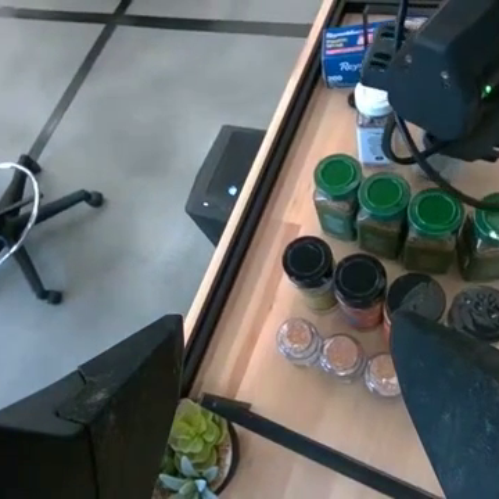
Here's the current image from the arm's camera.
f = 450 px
So how far is the silver-lidded spice jar located at (300, 340) from the small green plant located at (198, 434), in centimetres? -> 13.5 centimetres
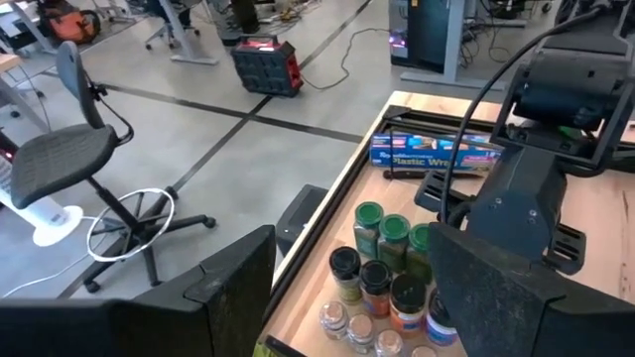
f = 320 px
So how far is the green lid located at (393, 226) from the green-lidded spice jar located at (369, 212), in centimetres? -> 4.1 centimetres
